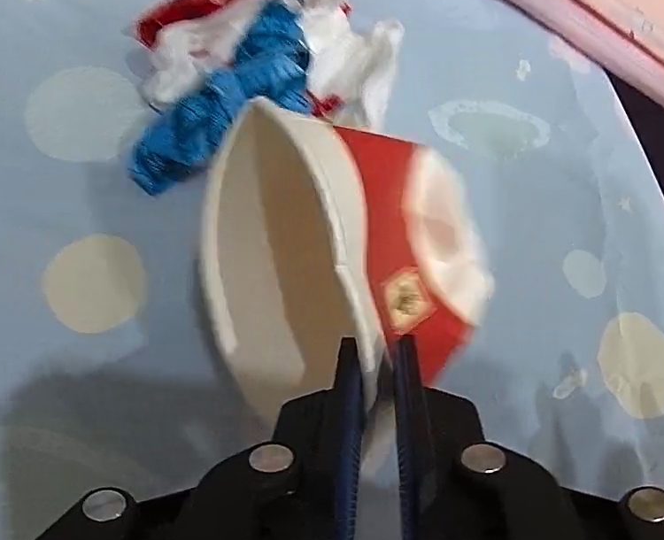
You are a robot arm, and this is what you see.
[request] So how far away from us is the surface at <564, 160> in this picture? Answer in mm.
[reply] The surface at <564, 160> sits about 254 millimeters away.
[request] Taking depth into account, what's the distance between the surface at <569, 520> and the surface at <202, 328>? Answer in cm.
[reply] They're about 12.8 centimeters apart.
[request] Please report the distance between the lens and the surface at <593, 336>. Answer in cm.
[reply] I'd say 21.4 centimeters.
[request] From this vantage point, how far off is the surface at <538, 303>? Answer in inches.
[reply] 8.4 inches or so.
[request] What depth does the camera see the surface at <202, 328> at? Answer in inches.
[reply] The depth is 6.6 inches.
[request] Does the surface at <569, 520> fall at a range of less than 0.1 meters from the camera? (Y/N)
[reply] Y
